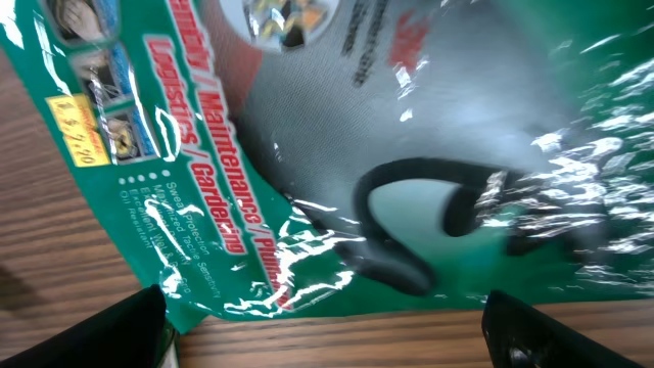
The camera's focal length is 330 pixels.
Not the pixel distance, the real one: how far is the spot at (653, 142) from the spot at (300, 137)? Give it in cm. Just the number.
8.8
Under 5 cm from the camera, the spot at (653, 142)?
nope
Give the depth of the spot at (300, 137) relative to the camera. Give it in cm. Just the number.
9.2
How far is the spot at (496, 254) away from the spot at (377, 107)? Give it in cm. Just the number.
5.6
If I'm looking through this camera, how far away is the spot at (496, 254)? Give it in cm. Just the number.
9.8
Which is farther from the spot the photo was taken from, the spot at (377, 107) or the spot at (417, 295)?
spot at (417, 295)
